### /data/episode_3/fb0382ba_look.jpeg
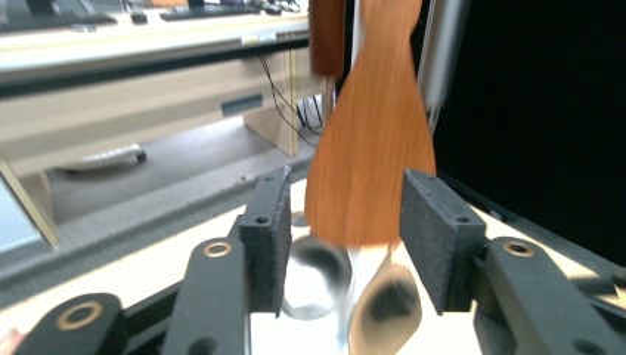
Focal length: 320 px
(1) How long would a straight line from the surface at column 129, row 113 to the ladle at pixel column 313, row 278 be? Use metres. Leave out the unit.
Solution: 1.261
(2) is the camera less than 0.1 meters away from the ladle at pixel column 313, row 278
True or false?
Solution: false
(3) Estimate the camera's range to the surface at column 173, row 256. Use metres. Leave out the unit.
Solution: 0.459
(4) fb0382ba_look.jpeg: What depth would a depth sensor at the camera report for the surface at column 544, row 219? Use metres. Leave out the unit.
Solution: 1.115
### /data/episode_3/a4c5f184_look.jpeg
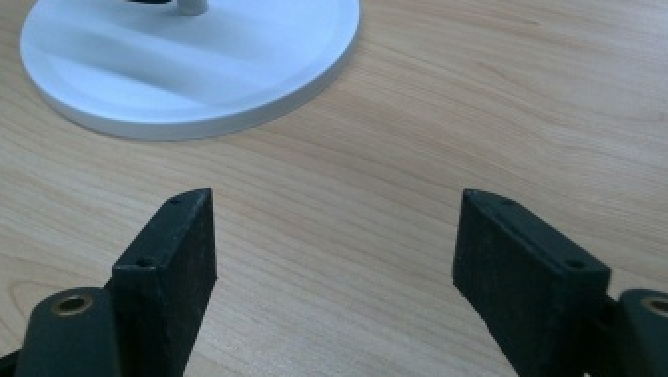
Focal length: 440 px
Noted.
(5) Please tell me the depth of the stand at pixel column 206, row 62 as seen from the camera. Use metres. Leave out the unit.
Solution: 0.236
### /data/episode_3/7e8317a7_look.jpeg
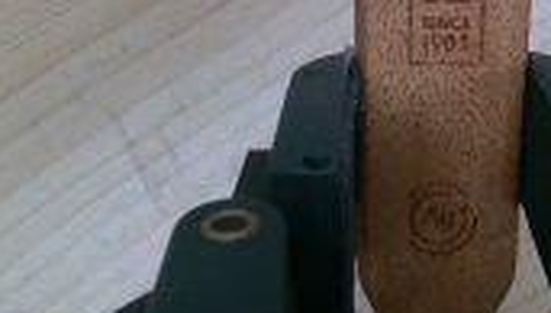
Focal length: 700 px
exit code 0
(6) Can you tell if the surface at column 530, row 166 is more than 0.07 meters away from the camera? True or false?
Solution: true
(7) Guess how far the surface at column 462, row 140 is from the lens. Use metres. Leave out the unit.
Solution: 0.091
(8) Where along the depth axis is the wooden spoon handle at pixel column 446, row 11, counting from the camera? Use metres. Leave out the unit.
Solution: 0.087
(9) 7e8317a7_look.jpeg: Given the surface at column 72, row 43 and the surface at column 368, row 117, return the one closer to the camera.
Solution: surface at column 368, row 117
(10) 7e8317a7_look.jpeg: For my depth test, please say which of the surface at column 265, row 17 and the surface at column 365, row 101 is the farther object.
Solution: surface at column 265, row 17
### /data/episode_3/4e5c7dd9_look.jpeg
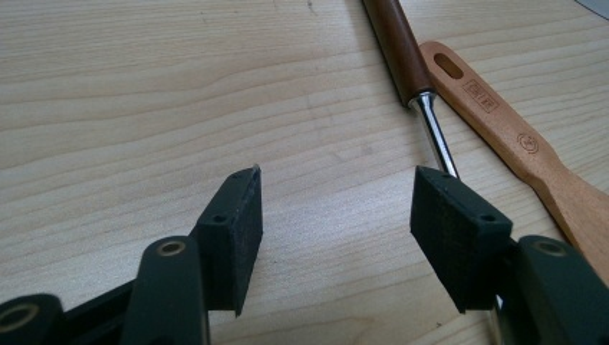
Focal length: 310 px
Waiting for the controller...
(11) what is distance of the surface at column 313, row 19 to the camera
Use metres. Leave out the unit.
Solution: 0.185
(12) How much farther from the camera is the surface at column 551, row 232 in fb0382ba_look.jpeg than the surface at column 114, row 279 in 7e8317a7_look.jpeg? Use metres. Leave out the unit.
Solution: 0.946
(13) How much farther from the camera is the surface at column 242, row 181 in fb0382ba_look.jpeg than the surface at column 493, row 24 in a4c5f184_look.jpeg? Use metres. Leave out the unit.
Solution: 1.347
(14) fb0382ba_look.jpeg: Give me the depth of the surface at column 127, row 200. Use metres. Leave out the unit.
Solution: 1.503
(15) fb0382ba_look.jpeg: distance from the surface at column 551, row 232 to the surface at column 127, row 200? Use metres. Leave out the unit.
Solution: 1.766
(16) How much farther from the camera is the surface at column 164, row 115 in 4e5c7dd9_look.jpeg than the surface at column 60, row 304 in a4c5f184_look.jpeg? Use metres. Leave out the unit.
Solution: 0.083
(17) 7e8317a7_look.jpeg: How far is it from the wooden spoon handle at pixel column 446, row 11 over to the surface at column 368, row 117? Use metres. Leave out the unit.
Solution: 0.017
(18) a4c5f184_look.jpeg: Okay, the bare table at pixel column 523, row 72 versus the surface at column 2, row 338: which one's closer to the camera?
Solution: surface at column 2, row 338
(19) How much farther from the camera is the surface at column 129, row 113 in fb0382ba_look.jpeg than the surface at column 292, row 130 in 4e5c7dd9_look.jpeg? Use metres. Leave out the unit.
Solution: 1.082
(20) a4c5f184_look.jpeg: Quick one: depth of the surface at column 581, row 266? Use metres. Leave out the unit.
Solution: 0.073
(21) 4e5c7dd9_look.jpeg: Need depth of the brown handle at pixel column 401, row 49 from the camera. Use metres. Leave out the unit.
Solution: 0.164
